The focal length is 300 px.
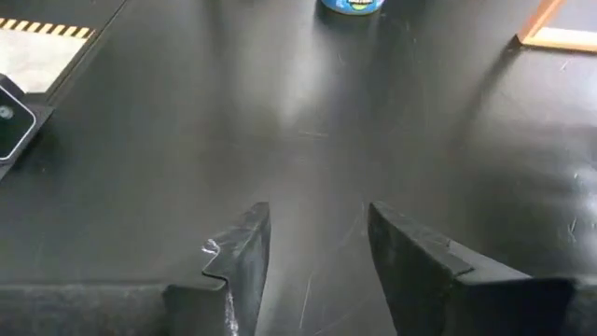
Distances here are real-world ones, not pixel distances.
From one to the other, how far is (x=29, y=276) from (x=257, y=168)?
160 millimetres

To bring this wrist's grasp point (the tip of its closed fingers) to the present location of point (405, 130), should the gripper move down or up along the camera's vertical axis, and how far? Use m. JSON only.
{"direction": "up", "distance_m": 0.049}

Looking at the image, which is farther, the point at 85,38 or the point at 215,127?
the point at 85,38

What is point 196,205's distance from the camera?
8.56 inches

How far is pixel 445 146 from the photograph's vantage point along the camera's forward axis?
25.4 cm

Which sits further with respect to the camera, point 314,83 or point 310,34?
point 310,34

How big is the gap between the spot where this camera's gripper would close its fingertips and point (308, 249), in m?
0.103

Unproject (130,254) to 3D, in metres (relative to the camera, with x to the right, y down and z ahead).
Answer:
(-0.109, 0.058, 0.198)

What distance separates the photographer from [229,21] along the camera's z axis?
33.0 cm

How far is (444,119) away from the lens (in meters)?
0.269

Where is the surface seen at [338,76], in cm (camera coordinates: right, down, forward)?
(4.0, -8.7, 29.3)

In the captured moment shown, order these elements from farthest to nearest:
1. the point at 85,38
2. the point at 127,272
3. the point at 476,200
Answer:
the point at 85,38
the point at 476,200
the point at 127,272

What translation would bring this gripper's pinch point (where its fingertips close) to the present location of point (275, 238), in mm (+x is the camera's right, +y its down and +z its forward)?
(-25, 31, 99)

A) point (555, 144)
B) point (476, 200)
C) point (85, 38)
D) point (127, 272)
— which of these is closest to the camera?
point (127, 272)

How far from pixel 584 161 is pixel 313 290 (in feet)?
0.830

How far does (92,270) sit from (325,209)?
0.157 meters

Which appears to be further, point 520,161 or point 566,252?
point 520,161

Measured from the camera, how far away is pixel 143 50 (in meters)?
0.300

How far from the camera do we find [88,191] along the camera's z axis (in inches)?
8.64

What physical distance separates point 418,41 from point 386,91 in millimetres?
89

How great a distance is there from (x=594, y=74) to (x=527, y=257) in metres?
0.238

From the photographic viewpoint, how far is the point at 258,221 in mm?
87

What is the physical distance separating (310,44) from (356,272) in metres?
0.229

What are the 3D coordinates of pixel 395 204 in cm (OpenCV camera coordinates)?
(7.4, 2.9, 22.5)

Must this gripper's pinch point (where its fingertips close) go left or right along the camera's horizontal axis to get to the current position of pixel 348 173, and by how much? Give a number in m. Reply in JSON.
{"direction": "right", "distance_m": 0.030}

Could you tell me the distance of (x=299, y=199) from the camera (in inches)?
8.81

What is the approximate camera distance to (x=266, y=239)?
95 mm
